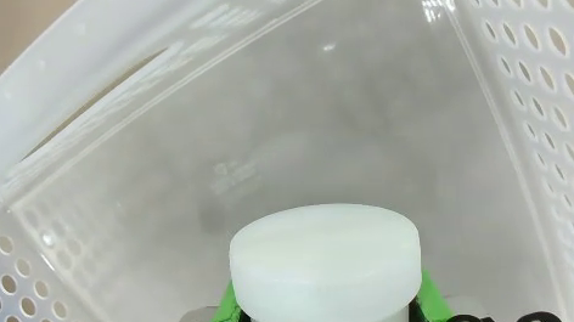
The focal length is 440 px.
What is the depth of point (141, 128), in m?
0.142
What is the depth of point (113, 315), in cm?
17.3
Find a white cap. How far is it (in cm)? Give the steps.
Pixel: (316, 269)
Edges: (231, 277), (420, 260)
Apparent span = √((420 − 231)² + (277 − 260)²) = 190 px
Real span ≈ 5.4 cm
Depth = focal length × real span / apparent span = 440 × 5.4 / 190 = 12.5 cm
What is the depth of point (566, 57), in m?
0.089
